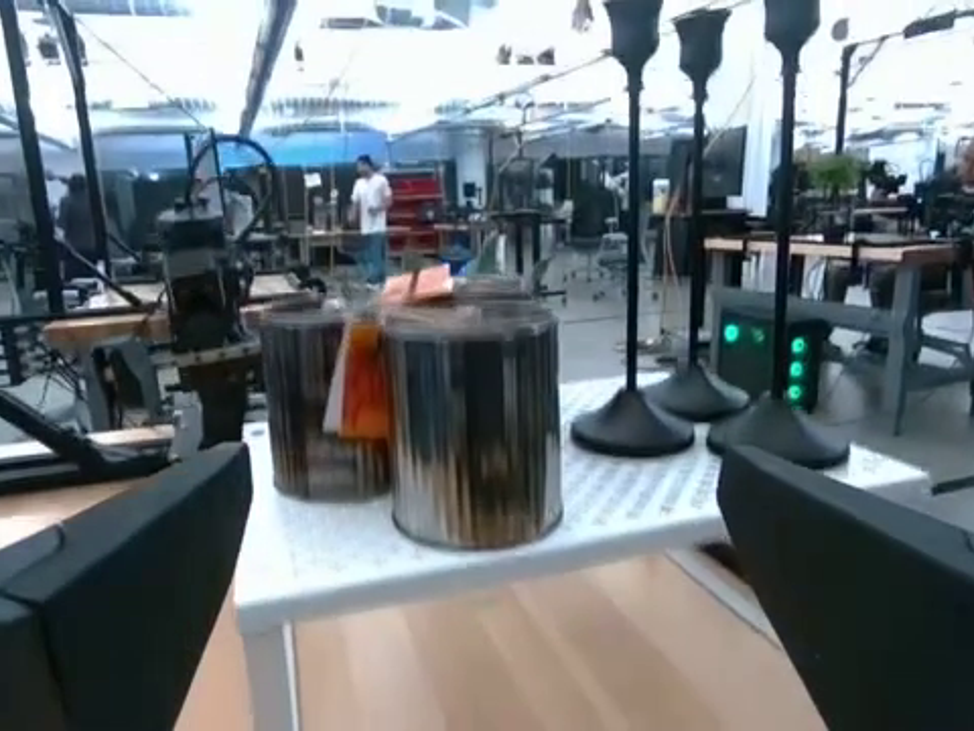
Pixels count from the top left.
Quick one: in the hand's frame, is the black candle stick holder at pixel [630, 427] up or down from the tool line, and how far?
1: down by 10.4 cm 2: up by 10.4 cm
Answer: 1
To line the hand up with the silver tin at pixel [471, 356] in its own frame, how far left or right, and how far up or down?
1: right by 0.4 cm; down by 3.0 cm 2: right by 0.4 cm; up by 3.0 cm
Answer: 1
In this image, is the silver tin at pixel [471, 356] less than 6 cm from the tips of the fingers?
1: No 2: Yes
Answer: 1
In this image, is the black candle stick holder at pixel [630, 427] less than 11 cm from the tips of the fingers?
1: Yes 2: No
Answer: 2
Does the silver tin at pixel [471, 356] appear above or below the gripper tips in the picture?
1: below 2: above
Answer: 2
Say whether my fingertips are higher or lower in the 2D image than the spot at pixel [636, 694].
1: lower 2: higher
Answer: 2
